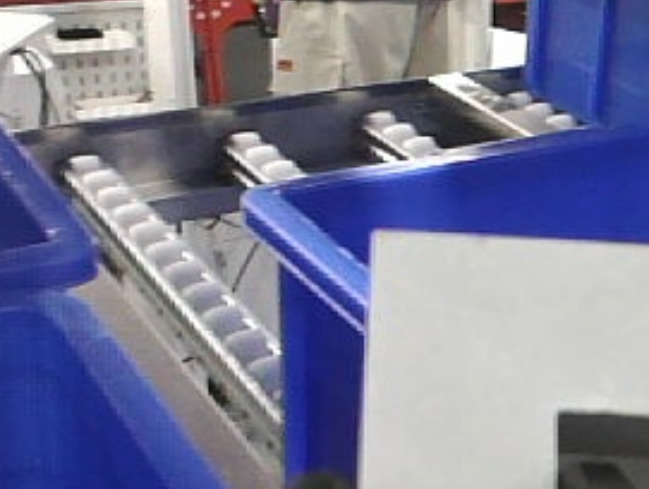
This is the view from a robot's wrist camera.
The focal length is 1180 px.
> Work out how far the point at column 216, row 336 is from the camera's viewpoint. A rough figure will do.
84 centimetres.
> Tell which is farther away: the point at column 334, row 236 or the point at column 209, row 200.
The point at column 209, row 200.
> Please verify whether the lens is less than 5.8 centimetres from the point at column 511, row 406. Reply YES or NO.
NO.
